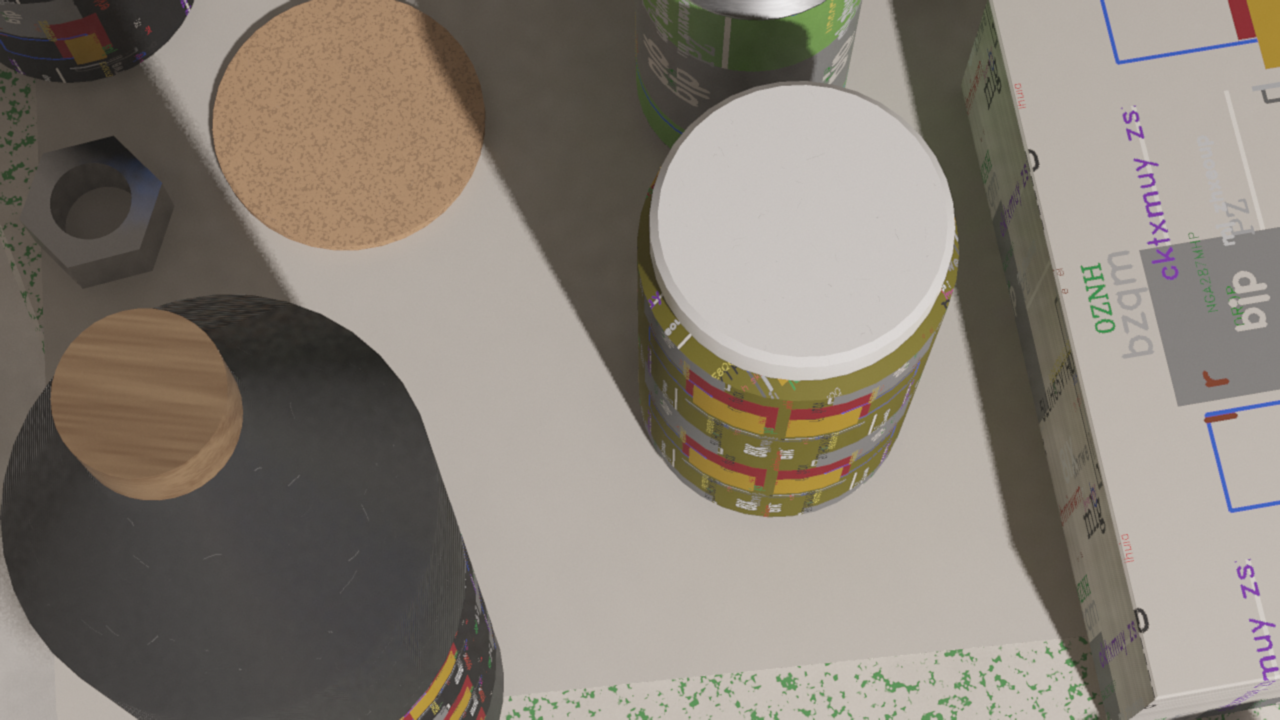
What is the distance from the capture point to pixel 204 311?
1.543 ft

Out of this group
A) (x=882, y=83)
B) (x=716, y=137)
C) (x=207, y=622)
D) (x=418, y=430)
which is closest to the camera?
(x=207, y=622)

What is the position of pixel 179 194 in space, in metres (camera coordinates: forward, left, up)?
(0.746, 0.145, 0.052)

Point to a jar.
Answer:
[789, 294]

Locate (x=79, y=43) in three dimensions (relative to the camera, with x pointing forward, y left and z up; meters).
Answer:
(0.725, 0.171, 0.097)

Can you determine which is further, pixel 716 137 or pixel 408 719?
pixel 716 137

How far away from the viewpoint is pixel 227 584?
1.437ft

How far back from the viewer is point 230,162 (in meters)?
0.744

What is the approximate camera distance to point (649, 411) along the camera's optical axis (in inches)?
27.14

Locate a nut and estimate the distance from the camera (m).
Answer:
[84,176], 0.735 m

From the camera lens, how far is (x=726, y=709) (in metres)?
0.698

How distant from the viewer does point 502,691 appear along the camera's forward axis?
2.276ft

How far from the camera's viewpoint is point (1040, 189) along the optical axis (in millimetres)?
675

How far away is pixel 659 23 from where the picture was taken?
2.186ft

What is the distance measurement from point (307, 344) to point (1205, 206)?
310 mm

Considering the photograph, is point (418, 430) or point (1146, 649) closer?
point (418, 430)

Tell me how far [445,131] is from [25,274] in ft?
0.452

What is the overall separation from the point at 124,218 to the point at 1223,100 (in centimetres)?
33.6

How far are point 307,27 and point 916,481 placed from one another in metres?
0.241
